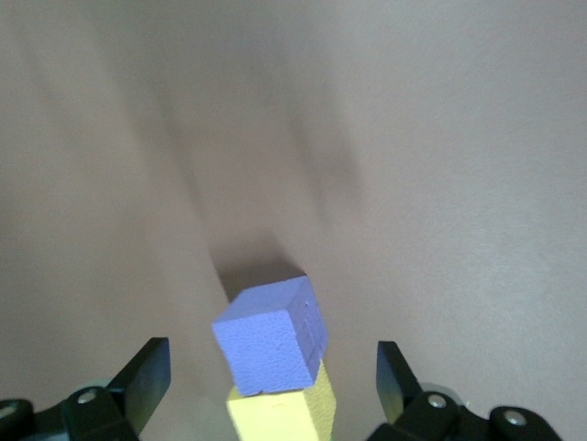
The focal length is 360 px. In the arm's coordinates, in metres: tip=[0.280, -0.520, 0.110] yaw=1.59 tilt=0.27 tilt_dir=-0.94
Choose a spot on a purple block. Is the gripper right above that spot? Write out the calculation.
Purple block: pixel (271, 335)
Where the gripper would land: (317, 266)
Error right in the picture: about -0.018 m
Error up in the picture: about -0.025 m
Picture right, in the arm's axes = (cos(yaw), sin(yaw)) = (cos(1.59), sin(1.59)) = (-0.019, 1.000)
Picture up, in the arm's axes = (-sin(yaw), cos(yaw)) = (-1.000, -0.019)
Move = error right * picture right + error up * picture up = -0.018 * (-0.019, 1.000) + (-0.025) * (-1.000, -0.019) = (0.025, -0.018) m
Target = tip + move = (0.280, -0.520) + (0.025, -0.018) = (0.305, -0.538) m
Distance to move = sqrt(0.025^2 + (-0.018)^2) = 0.031 m
Lined up (within 0.02 m)? 0.031 >= 0.02, so no
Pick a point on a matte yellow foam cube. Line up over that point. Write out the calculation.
Matte yellow foam cube: pixel (294, 415)
Where the gripper would land: (317, 266)
Error right in the picture: about -0.005 m
Error up in the picture: about -0.086 m
Picture right, in the arm's axes = (cos(yaw), sin(yaw)) = (cos(1.59), sin(1.59)) = (-0.019, 1.000)
Picture up, in the arm's axes = (-sin(yaw), cos(yaw)) = (-1.000, -0.019)
Move = error right * picture right + error up * picture up = -0.005 * (-0.019, 1.000) + (-0.086) * (-1.000, -0.019) = (0.086, -0.003) m
Target = tip + move = (0.280, -0.520) + (0.086, -0.003) = (0.366, -0.523) m
Distance to move = sqrt(0.086^2 + (-0.003)^2) = 0.086 m
Lined up before the move (within 0.02 m)? 0.086 >= 0.02, so no
